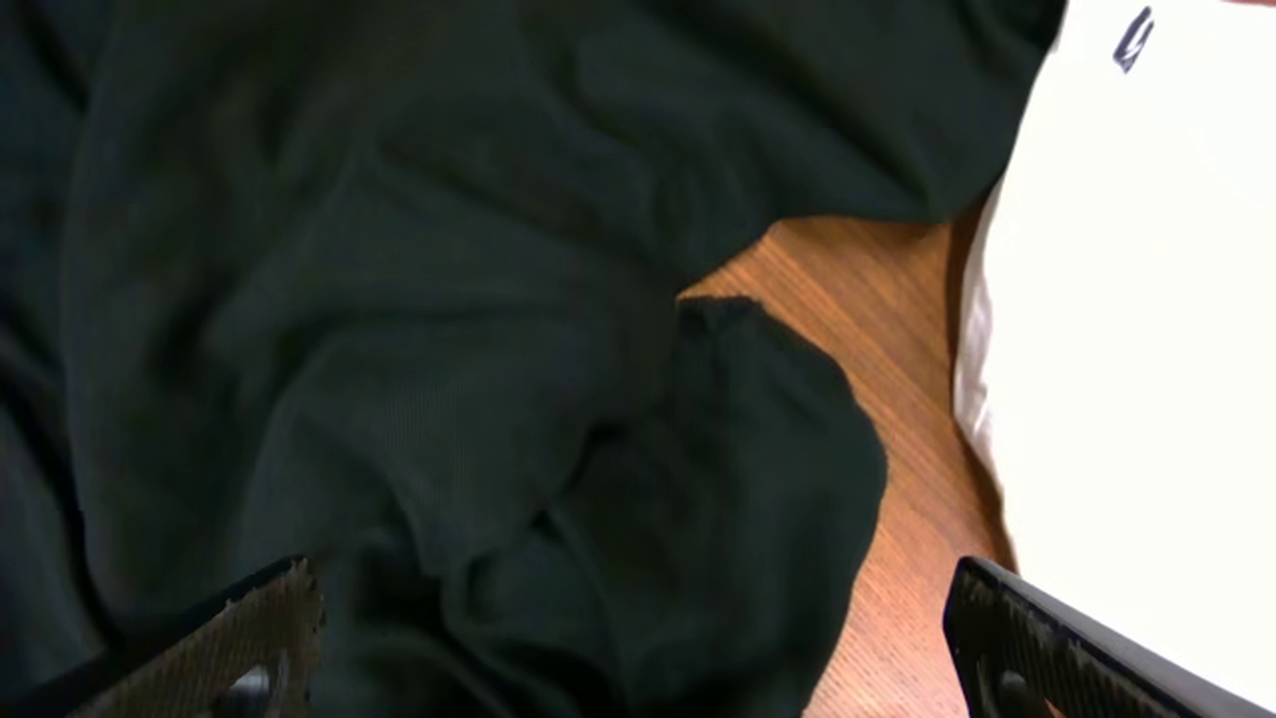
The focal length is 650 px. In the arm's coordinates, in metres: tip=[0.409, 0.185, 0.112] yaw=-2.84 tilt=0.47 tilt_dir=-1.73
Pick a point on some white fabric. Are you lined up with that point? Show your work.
White fabric: at (1113, 401)
Where the gripper would land: (570, 475)
Error right in the picture ≈ 0.215 m
Error up in the picture ≈ 0.013 m
Picture right, in the arm's axes = (cos(yaw), sin(yaw)) = (cos(-2.84), sin(-2.84)) = (-0.955, -0.297)
Picture up, in the arm's axes = (-sin(yaw), cos(yaw)) = (0.297, -0.955)
Move = error right * picture right + error up * picture up = 0.215 * (-0.955, -0.297) + 0.013 * (0.297, -0.955) = (-0.201, -0.076) m
New position = tip + move = (0.409, 0.185) + (-0.201, -0.076) = (0.208, 0.109) m
Length of the move = sqrt((-0.201)^2 + (-0.076)^2) = 0.215 m
Lined up (within 0.02 m)? 0.215 >= 0.02, so no
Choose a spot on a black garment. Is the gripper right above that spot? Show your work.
Black garment: at (369, 208)
Where the gripper would land: (570, 475)
Error right in the picture ≈ -0.051 m
Error up in the picture ≈ 0.068 m
Picture right, in the arm's axes = (cos(yaw), sin(yaw)) = (cos(-2.84), sin(-2.84)) = (-0.955, -0.297)
Picture up, in the arm's axes = (-sin(yaw), cos(yaw)) = (0.297, -0.955)
Move = error right * picture right + error up * picture up = -0.051 * (-0.955, -0.297) + 0.068 * (0.297, -0.955) = (0.069, -0.050) m
New position = tip + move = (0.409, 0.185) + (0.069, -0.050) = (0.478, 0.135) m
Length of the move = sqrt(0.069^2 + (-0.050)^2) = 0.085 m
Lined up (within 0.02 m)? 0.085 >= 0.02, so no
